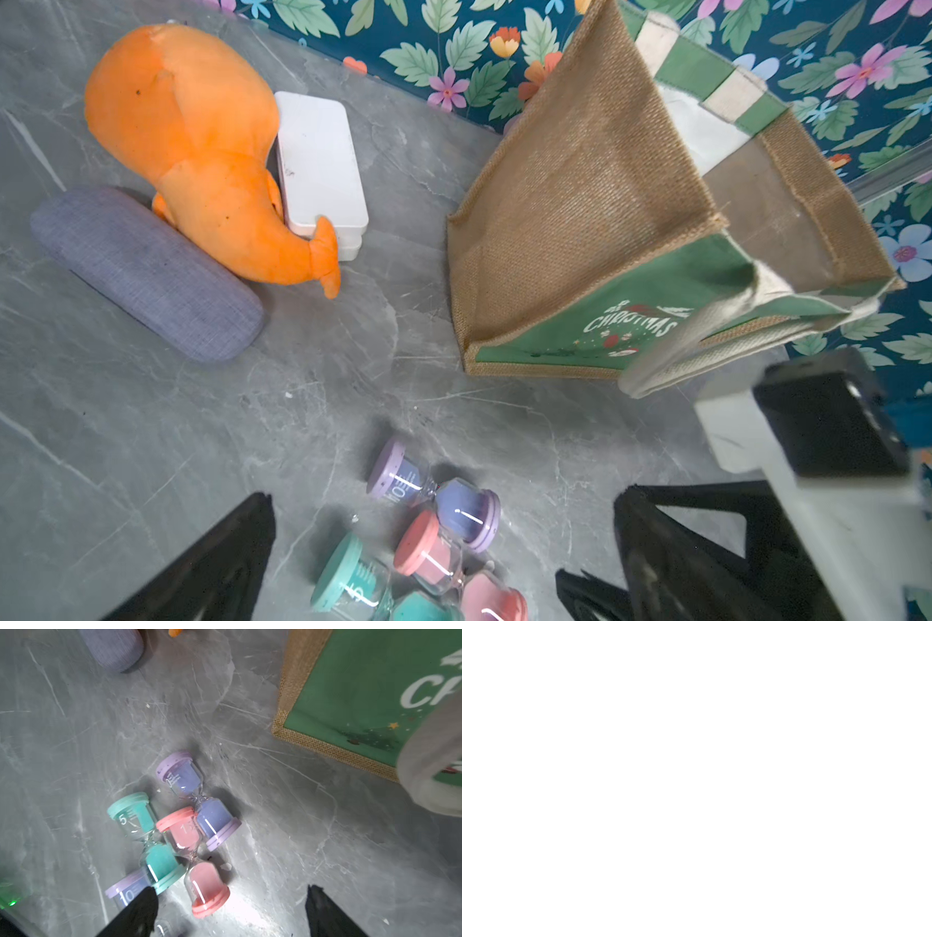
Is the pink hourglass at (201, 882) less than 20 cm away from the gripper tips or not? yes
